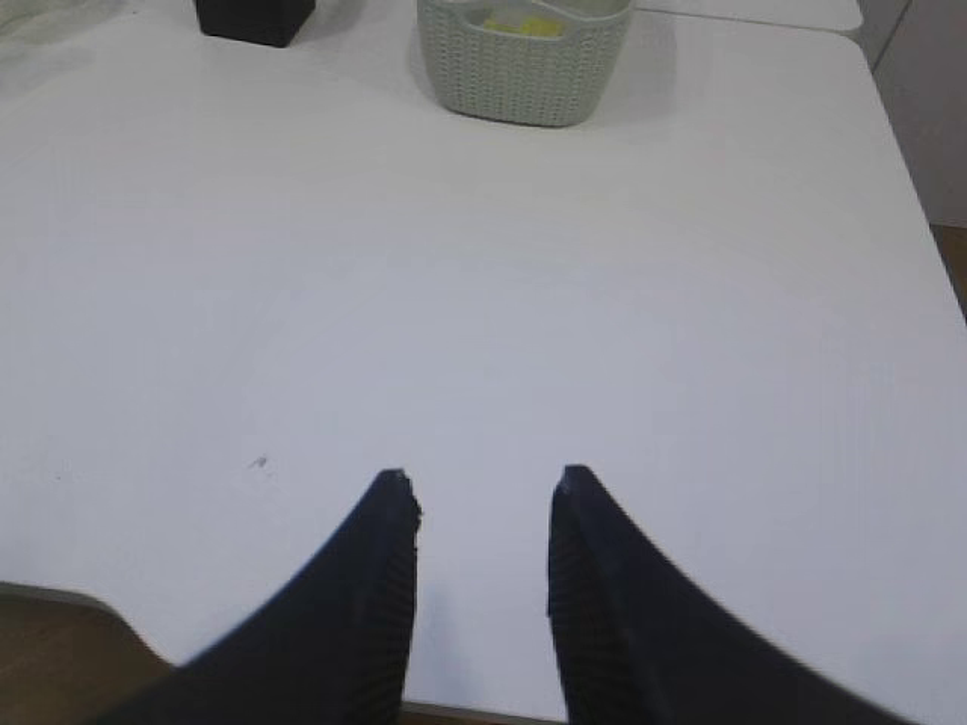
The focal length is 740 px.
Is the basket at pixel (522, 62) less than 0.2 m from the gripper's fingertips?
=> nope
